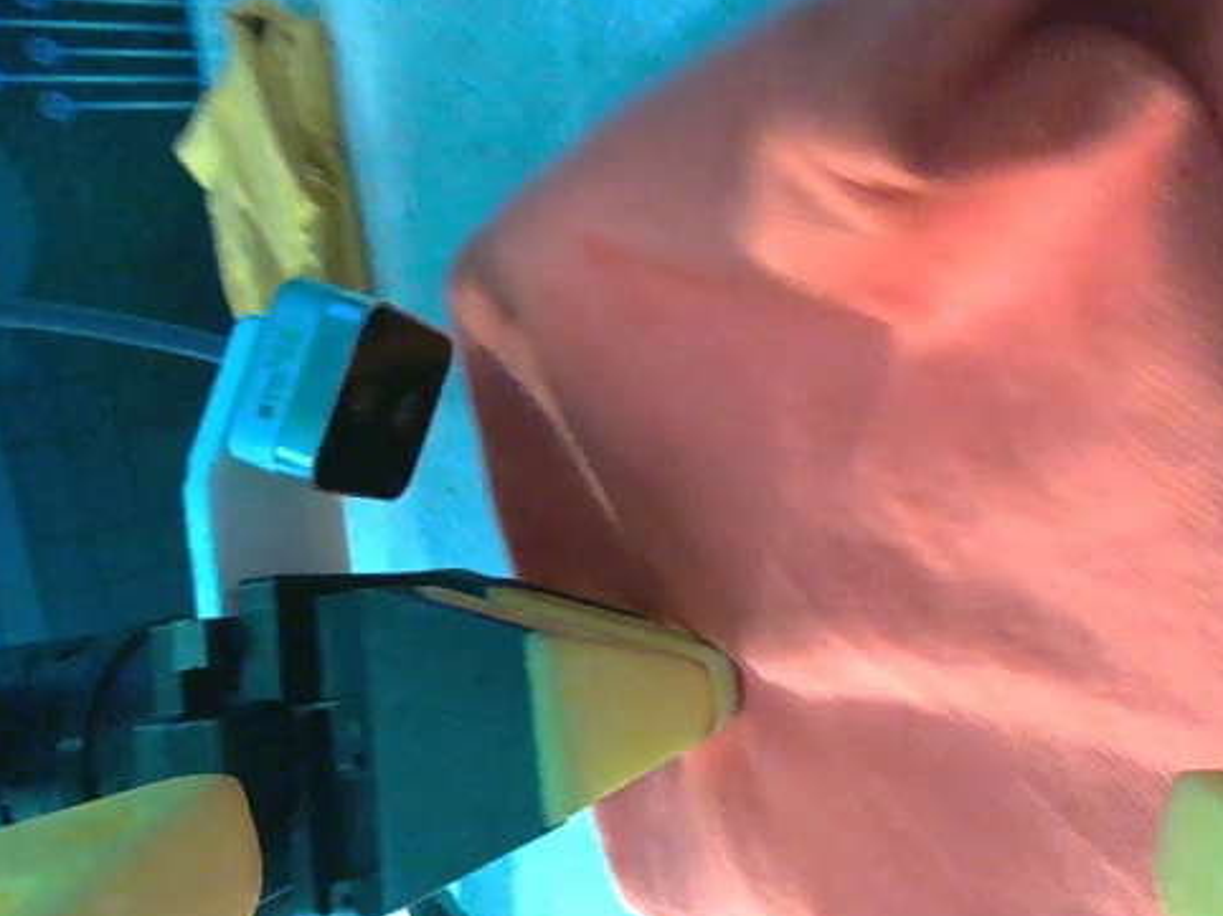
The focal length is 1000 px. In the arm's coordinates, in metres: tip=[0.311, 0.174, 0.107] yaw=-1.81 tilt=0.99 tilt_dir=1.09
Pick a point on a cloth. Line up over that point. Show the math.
Cloth: at (952, 356)
Spot straight below the gripper: (1122, 644)
Gap right in the picture ≈ -0.030 m
Gap up in the picture ≈ 0.034 m
Picture right, in the arm's axes = (cos(yaw), sin(yaw)) = (cos(-1.81), sin(-1.81)) = (-0.237, -0.972)
Picture up, in the arm's axes = (-sin(yaw), cos(yaw)) = (0.972, -0.237)
Move = gap right × picture right + gap up × picture up = -0.030 × (-0.237, -0.972) + 0.034 × (0.972, -0.237) = (0.040, 0.021) m
Goal = tip + move = (0.311, 0.174) + (0.040, 0.021) = (0.351, 0.195) m
Distance to move = √(0.040² + 0.021²) = 0.045 m
Lined up before moving (within 0.02 m)? 0.045 ≥ 0.02, so no
